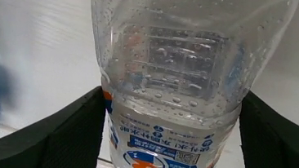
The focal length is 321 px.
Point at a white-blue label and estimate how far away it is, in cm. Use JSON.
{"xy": [163, 150], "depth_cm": 13.8}
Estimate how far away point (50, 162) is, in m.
0.088
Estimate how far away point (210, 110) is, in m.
0.126
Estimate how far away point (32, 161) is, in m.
0.078
